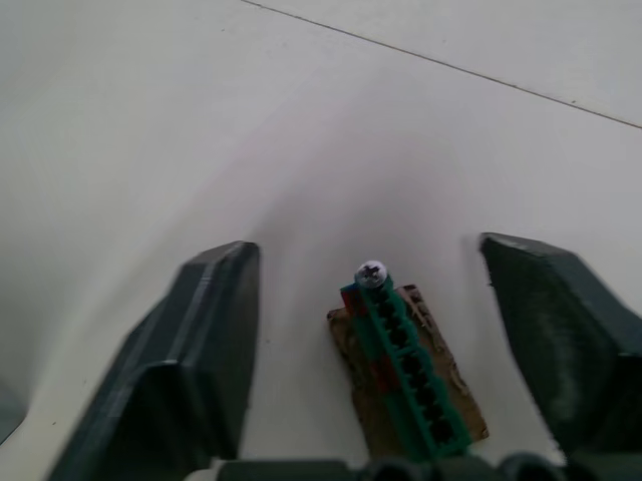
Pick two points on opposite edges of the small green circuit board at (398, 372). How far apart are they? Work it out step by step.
Actual size ≈ 1.3 cm
Endpoints: (377, 383), (430, 357)
Size in the image = √((430 − 377)² + (383 − 357)²) = 59 px
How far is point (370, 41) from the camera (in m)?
0.170
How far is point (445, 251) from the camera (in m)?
0.110
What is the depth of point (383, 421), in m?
0.089
